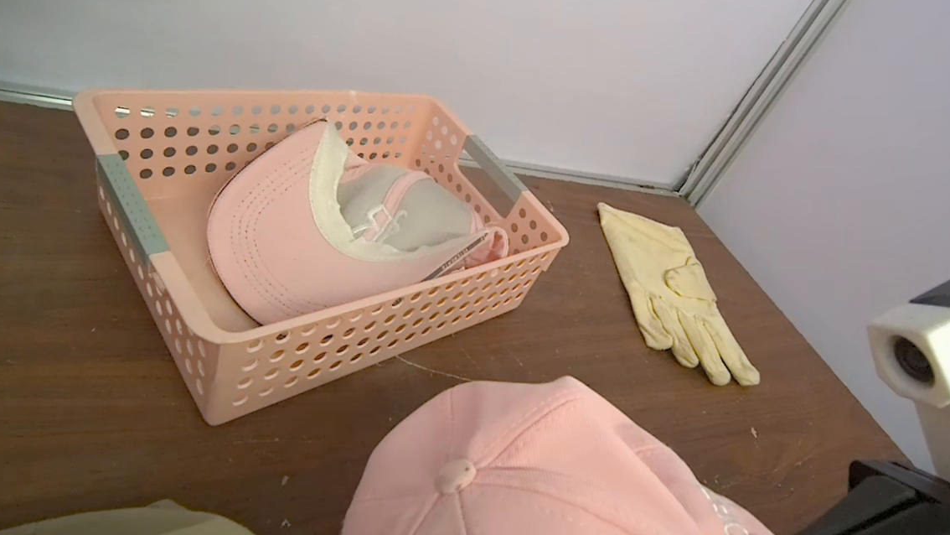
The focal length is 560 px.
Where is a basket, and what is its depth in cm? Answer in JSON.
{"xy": [174, 142], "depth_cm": 40.8}
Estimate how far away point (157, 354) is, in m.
0.34
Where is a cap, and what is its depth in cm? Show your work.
Position in the image: (331, 229)
Endpoints: (208, 248), (434, 182)
Apparent span = sqrt((434 - 208)^2 + (248 - 182)^2) = 235 px
Actual span ≈ 17.6 cm
Distance = focal length * actual span / apparent span = 560 * 17.6 / 235 = 41.9 cm
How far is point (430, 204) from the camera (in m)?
0.47
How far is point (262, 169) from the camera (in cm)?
41.5
